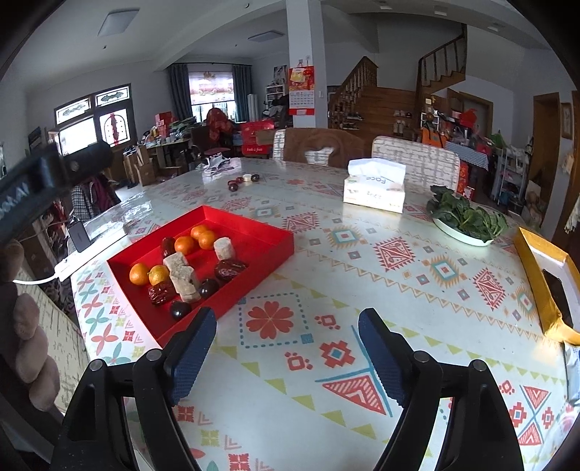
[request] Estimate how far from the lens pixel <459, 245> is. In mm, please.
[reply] roughly 344 mm
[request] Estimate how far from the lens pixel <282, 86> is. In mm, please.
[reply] roughly 5545 mm
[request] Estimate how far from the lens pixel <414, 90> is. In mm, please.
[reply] roughly 3161 mm
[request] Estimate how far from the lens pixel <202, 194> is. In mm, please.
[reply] roughly 618 mm
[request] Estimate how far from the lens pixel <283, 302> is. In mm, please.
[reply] roughly 269 mm
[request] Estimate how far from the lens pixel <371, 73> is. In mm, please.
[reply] roughly 3476 mm
